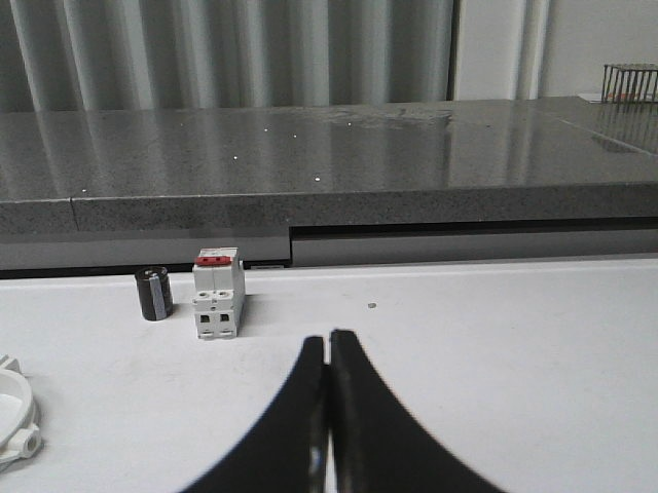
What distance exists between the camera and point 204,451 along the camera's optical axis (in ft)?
1.137

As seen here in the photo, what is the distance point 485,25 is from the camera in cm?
106.2

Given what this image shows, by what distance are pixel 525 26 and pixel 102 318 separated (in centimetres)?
99.3

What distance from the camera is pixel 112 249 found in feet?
1.882

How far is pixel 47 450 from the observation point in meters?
0.352

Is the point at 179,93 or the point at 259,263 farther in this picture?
the point at 179,93

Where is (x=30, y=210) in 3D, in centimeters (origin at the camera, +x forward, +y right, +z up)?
(54.0, -31.2, 2.6)

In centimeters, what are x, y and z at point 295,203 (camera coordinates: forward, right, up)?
(53.8, -3.2, 3.3)

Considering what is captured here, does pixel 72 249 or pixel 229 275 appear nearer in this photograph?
pixel 229 275

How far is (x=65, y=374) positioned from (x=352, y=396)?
41.5 centimetres

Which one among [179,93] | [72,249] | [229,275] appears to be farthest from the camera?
[179,93]

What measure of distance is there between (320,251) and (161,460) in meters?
0.290

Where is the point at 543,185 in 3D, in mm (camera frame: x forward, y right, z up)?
(538, 230, 52)

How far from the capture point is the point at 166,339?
0.466 meters

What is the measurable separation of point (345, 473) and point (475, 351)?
38.3cm

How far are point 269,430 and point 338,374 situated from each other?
0.068ft

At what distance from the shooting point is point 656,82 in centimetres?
102.9

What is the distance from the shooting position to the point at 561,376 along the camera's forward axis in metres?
0.406

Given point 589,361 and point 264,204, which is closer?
point 589,361

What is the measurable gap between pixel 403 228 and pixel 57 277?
406 mm

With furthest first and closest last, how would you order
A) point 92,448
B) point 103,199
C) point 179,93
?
point 179,93, point 103,199, point 92,448

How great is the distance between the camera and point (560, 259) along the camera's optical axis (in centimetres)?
58.8

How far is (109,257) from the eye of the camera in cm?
57.8
